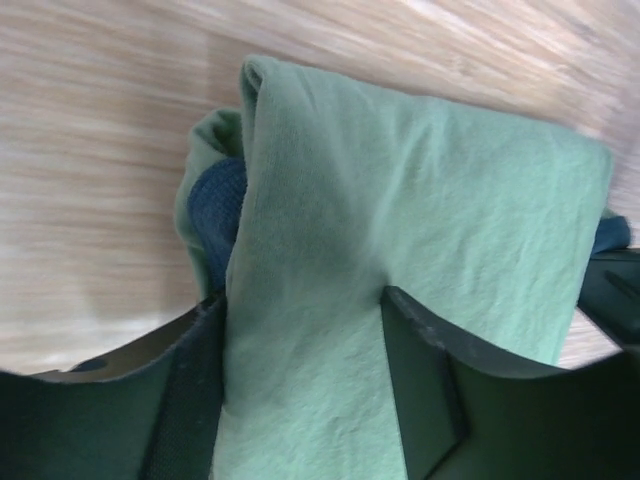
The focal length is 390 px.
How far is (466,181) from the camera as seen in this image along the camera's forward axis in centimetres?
15.1

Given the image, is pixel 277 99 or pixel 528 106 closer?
pixel 277 99

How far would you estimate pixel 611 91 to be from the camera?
211 mm

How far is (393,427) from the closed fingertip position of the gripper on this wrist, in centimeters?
6.8

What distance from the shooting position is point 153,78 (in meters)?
0.114

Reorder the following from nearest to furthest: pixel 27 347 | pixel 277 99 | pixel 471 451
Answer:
1. pixel 471 451
2. pixel 277 99
3. pixel 27 347

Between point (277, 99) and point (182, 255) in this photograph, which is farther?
point (182, 255)

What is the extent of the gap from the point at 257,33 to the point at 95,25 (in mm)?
45

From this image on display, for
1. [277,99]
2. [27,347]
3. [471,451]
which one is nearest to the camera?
[471,451]

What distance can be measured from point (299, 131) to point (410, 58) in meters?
0.068

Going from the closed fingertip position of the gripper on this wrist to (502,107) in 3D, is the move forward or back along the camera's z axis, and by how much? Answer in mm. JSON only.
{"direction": "forward", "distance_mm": 31}

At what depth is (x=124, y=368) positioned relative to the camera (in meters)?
0.072

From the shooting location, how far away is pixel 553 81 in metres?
0.189

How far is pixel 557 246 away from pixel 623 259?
0.148ft

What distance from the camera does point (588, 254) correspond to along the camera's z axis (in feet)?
0.652

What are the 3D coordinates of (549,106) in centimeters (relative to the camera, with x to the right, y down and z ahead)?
(11.4, -6.8, 19.4)

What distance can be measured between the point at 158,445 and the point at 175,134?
3.51 inches

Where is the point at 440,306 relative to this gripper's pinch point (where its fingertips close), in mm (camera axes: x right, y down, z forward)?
(52, 8, 10)

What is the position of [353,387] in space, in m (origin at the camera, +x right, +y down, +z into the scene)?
(0.012, 0.055, 0.147)

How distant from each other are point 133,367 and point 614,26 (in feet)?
0.828

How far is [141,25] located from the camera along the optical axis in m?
0.108

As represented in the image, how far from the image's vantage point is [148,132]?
0.119 meters

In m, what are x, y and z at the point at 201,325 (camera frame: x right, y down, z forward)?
(-0.031, 0.021, 0.101)

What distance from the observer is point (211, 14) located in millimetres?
114

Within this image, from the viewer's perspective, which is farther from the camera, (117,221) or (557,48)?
(557,48)

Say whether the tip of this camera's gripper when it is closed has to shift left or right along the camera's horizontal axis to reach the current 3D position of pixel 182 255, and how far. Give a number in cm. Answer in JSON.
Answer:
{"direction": "left", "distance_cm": 4.6}

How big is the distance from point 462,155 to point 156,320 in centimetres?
13.1
